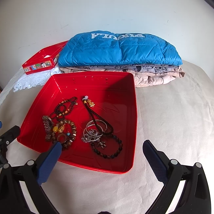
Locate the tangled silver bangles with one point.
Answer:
(93,130)

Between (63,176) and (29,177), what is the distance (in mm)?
165

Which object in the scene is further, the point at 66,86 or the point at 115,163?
the point at 66,86

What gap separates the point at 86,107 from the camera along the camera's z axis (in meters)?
0.27

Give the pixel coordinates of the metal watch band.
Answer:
(47,127)

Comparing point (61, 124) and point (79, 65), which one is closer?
point (61, 124)

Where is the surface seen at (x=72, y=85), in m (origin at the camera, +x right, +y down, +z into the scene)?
(-0.113, -0.072, 0.311)

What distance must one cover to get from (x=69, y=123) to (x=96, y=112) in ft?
0.24

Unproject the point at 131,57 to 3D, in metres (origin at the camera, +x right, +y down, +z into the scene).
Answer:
(0.078, -0.156, 0.287)

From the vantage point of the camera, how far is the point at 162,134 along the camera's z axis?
21.2 cm

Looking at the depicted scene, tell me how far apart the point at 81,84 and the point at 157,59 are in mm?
260

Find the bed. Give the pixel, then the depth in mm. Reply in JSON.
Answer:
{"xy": [184, 123], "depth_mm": 221}

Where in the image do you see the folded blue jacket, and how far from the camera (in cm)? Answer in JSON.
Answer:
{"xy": [118, 49], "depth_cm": 29.7}

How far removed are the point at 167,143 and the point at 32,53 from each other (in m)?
0.94

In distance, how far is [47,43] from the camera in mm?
501

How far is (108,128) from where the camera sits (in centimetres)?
23.3

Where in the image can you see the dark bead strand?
[110,148]

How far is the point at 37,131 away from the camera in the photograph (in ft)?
0.75

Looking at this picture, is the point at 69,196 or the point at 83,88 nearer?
the point at 69,196

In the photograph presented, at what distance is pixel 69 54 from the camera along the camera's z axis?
32.1 cm

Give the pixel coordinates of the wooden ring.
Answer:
[62,137]

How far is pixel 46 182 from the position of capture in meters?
0.15

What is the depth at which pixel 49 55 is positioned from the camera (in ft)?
1.83
